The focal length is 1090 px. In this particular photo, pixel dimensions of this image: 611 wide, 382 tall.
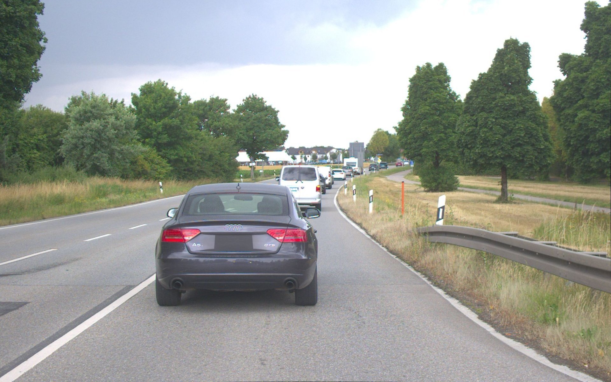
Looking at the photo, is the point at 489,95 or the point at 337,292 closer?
the point at 337,292

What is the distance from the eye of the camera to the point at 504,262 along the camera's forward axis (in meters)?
15.3

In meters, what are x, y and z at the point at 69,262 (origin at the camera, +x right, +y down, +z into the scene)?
(-3.98, 1.28, 18.57)

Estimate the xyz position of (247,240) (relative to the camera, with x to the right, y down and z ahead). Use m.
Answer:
(-0.58, 0.55, 11.22)

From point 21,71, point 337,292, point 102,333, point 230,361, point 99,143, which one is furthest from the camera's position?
point 99,143

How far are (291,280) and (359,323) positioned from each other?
831 mm

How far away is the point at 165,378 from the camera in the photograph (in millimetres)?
8192

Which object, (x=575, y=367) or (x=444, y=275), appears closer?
(x=575, y=367)

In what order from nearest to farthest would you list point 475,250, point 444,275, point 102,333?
1. point 102,333
2. point 444,275
3. point 475,250

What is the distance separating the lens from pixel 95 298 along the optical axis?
1325 centimetres

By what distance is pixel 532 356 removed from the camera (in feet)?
30.2

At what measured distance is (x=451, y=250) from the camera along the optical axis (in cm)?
1815

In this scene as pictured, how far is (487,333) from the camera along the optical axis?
10424 millimetres

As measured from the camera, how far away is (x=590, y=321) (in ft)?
32.5

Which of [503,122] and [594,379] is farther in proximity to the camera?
[503,122]

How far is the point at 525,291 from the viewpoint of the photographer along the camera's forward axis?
12080mm

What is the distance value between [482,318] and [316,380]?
3840 millimetres

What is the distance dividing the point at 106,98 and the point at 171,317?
64792mm

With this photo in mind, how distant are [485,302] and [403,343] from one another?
9.41 feet

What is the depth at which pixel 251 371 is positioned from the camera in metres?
8.46

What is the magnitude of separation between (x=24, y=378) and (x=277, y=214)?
416cm

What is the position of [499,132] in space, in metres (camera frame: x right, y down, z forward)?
(12.00, -3.30, 66.90)

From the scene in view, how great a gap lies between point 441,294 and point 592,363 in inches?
207
